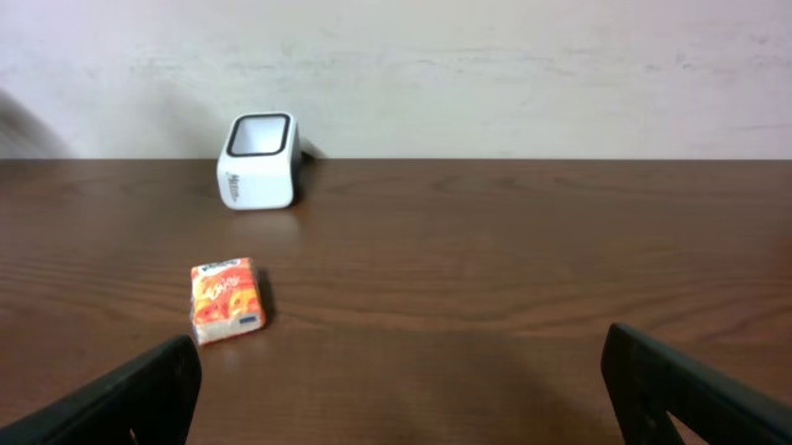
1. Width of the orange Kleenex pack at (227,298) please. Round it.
2 inches
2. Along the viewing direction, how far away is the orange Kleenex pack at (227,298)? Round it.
12 inches
